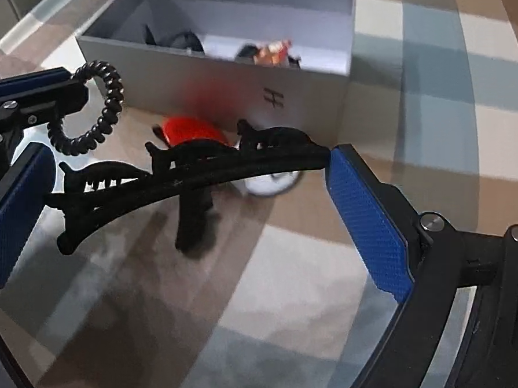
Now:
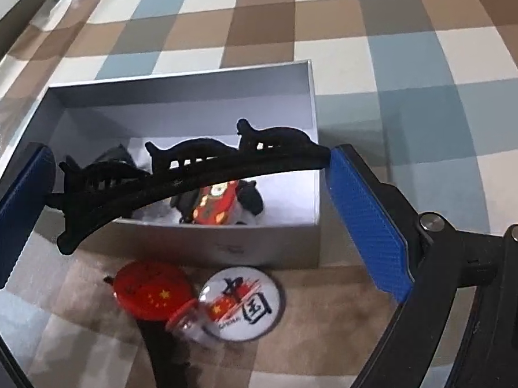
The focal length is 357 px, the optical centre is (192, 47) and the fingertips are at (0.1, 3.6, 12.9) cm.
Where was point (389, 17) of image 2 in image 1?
out of view
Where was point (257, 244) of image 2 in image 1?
[298, 89]
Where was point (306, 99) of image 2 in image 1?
[348, 20]
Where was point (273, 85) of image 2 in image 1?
[325, 1]
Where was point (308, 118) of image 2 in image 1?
[347, 39]
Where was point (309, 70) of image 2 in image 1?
out of view
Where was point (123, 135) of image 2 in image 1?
[190, 29]
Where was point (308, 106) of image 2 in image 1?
[349, 26]
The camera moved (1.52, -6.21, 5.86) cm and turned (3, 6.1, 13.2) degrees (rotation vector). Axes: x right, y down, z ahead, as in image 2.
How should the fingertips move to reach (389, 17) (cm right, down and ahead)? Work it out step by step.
Same point in image 1: out of view, so can't triangulate
Depth by eye: about 28.6 cm
Right of the camera: about 17.7 cm
Down from the camera: about -2.7 cm
Offset = (right, down, depth) - fingertips = (17.7, -2.7, 28.6) - (0.1, 3.6, 12.9) = (17.6, -6.3, 15.7) cm
Between the fingers? no
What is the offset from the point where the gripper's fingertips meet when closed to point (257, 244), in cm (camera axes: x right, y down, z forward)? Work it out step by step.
Same point in image 1: (298, 89)
Lens distortion: too large to triangulate
Depth by eye: about 13.8 cm
Right of the camera: about 2.8 cm
Down from the camera: about 8.7 cm
Offset = (right, down, depth) - fingertips = (2.8, 8.7, 13.8) - (0.1, 3.6, 12.9) = (2.7, 5.1, 0.9) cm
Between the fingers? no
